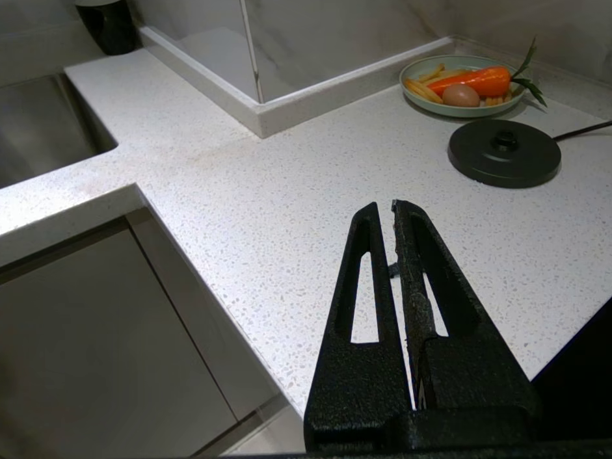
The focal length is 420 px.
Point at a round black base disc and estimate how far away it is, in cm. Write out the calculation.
Position in the image: (503, 152)
Endpoints: (447, 148), (560, 160)
Size in the image = sqrt((560 - 447)**2 + (160 - 148)**2) = 114 px
True size ~ 14.0 cm
Depth = focal length * true size / size in the image = 420 * 14.0 / 114 = 51.6 cm
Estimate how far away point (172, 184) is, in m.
0.532
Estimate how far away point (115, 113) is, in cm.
67.4
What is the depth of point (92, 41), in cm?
89.1
